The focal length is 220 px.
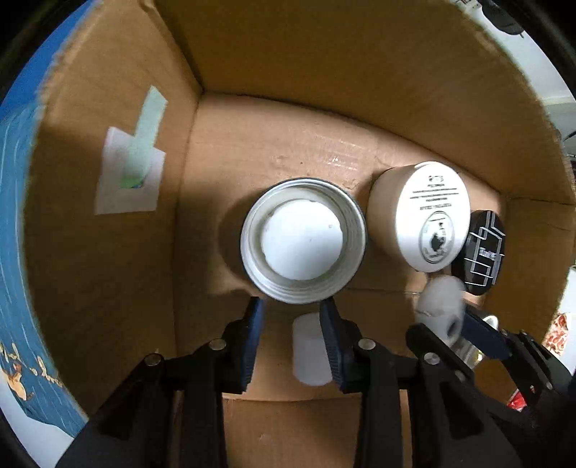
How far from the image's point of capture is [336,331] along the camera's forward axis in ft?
0.285

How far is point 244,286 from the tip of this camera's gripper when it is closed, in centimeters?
3.1

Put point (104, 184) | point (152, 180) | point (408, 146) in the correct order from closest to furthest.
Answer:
1. point (104, 184)
2. point (152, 180)
3. point (408, 146)

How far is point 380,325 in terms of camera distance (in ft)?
0.531

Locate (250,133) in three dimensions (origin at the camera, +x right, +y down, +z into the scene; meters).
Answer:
(-0.023, -0.067, 0.119)

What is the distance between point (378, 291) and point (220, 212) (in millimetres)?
124

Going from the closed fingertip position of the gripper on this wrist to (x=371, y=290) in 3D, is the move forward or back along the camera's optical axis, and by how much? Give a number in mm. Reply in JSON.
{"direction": "forward", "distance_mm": 23}

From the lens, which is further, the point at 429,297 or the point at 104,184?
the point at 429,297

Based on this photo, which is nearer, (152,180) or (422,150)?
(152,180)

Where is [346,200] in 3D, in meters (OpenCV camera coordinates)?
(0.029, -0.023, 0.109)

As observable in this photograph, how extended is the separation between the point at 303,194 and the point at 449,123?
0.113 m

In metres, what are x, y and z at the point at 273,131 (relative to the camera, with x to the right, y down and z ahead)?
(-0.010, -0.068, 0.121)

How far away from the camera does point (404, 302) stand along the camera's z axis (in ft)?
0.528

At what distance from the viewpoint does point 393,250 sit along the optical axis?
0.393 feet

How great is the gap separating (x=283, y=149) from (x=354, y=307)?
0.393 ft

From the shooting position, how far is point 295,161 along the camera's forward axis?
126 millimetres

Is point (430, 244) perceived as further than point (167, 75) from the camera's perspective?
Yes

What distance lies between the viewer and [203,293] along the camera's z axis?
0.135m

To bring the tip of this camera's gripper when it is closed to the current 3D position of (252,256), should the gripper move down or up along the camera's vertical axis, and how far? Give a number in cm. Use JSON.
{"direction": "up", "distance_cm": 2.9}

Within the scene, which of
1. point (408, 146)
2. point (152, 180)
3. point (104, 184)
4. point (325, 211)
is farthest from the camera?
point (408, 146)

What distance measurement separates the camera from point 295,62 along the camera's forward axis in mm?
86

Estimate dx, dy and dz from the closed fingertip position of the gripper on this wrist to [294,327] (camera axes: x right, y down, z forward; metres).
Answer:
(0.004, 0.023, 0.016)

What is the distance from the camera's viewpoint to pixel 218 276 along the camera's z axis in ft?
0.442

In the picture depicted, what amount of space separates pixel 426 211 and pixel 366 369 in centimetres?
9.0

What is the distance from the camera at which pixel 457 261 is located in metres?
0.140

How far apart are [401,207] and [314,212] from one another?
0.047 meters

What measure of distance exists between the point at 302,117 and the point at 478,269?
0.175 meters
